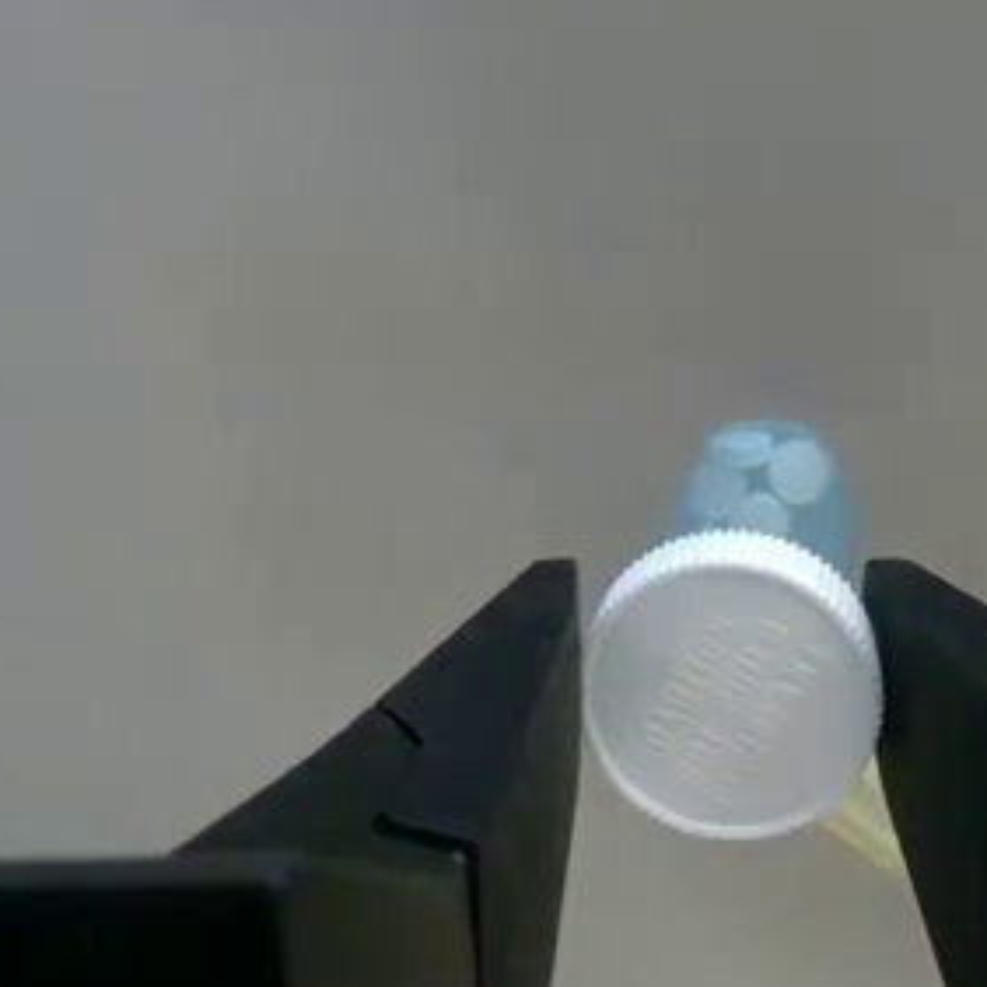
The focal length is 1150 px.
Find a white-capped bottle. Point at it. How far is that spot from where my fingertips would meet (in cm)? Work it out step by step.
Where the fingertips would meet: pixel (750, 623), depth: about 10.9 cm
White-capped bottle: pixel (736, 673), depth: about 9.1 cm
Ahead = object depth - fingertip depth = 9.1 - 10.9 = -1.8 cm
Right of the fingertips: about -0.3 cm
Down from the fingertips: about 0.1 cm
Distance = sqrt(ahead^2 + right^2 + down^2) = sqrt((-1.8)^2 + (-0.3)^2 + 0.1^2) = 1.8 cm
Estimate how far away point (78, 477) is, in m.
0.182
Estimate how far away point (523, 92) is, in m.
0.170
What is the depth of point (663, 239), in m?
0.170
